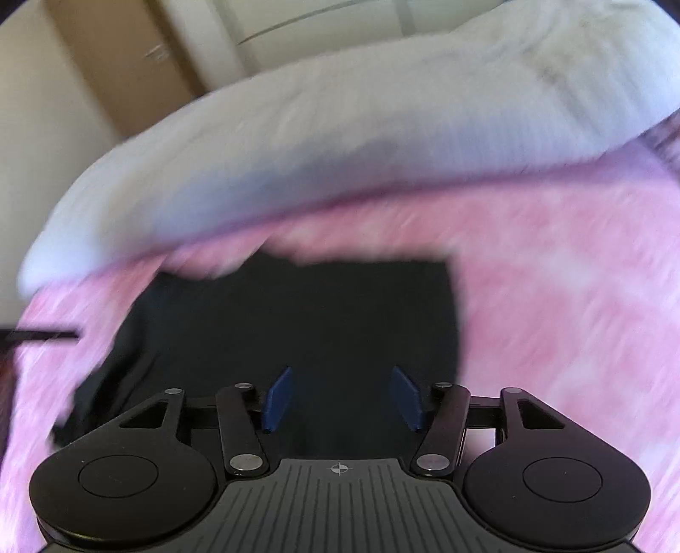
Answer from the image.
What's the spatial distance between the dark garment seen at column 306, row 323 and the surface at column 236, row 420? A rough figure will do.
22 centimetres
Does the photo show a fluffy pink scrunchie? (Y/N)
N
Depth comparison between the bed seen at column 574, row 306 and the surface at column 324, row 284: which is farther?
the surface at column 324, row 284
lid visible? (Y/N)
N
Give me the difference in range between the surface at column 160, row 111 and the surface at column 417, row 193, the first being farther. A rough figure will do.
118 centimetres
